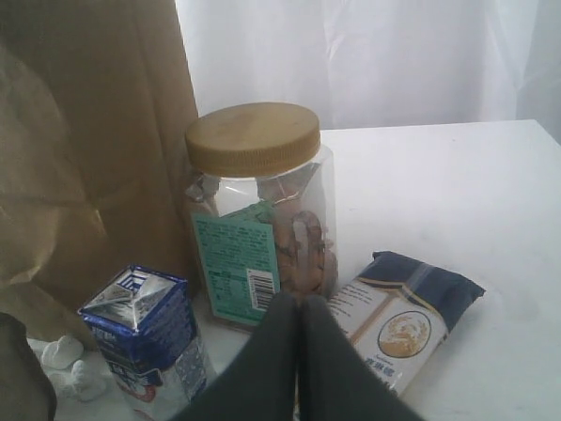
> How far left/right must the TCP travel to sit in line with the gold-lidded jar seen at 258,208?
0.026 m left
> How far does the hand have to reach forward to get level with the gold-lidded jar seen at 258,208?
0.200 m
